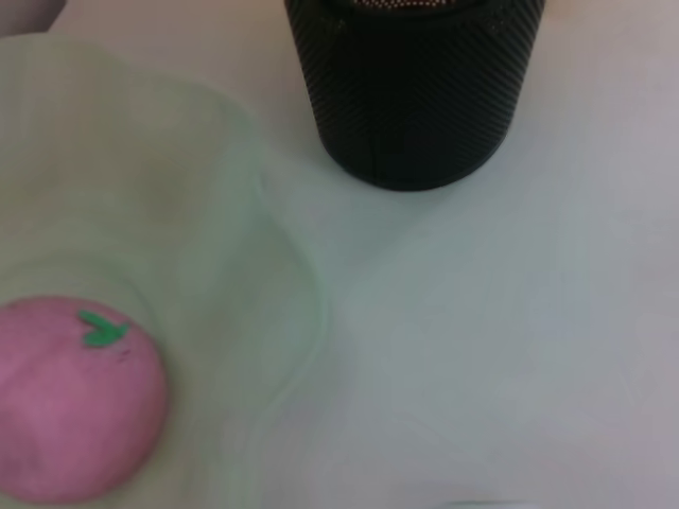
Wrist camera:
> Compare the pink peach @ (75, 402) with the pale green fruit plate @ (212, 212): which one is closer to the camera?
A: the pale green fruit plate
B: the pink peach
B: the pink peach
> Roughly how far is the pink peach @ (75, 402) from the spot at pixel (271, 331) in the actual scene?
A: 9.2 inches
B: 1.1 inches
C: 4.6 inches
D: 2.3 inches
D: 2.3 inches
> What's the distance from my viewpoint to the spot at pixel (49, 129)?
A: 15.4 inches
B: 9.4 inches
B: 9.4 inches
> The spot at pixel (94, 257) is how far from the camera?
A: 17.9 inches
B: 10.0 inches
B: 10.0 inches
> What's the depth of the spot at pixel (491, 265) in this frame?
A: 18.8 inches
B: 9.3 inches
B: 9.3 inches
